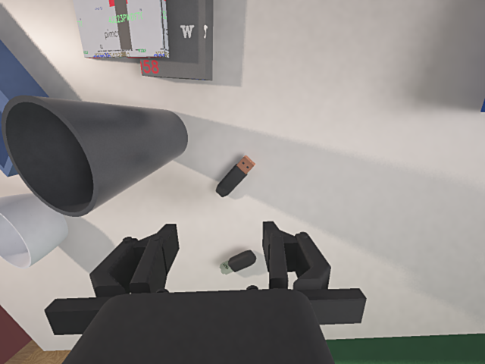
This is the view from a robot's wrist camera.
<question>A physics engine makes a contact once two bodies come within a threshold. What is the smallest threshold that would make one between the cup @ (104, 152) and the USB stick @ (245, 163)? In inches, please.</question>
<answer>1.8</answer>
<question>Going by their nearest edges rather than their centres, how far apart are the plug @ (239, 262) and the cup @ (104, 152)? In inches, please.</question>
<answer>4.6</answer>
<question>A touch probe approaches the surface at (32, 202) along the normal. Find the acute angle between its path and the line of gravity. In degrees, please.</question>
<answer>77</answer>
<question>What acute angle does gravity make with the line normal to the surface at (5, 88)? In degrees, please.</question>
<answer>89</answer>
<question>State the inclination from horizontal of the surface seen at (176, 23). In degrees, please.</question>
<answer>0</answer>
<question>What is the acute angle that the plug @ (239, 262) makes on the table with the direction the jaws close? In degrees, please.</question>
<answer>39</answer>
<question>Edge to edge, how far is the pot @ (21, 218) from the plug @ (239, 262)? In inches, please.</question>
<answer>9.7</answer>
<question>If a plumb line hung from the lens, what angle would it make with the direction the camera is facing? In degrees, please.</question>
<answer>28</answer>
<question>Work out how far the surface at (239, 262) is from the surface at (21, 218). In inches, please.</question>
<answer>11.1</answer>
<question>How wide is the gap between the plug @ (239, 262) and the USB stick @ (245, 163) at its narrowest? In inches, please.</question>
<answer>2.5</answer>
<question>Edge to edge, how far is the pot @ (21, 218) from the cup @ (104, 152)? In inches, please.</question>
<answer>7.9</answer>
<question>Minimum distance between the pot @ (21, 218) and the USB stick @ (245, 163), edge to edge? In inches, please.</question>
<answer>10.2</answer>
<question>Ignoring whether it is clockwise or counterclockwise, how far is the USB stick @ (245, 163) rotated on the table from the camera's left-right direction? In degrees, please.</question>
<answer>50</answer>
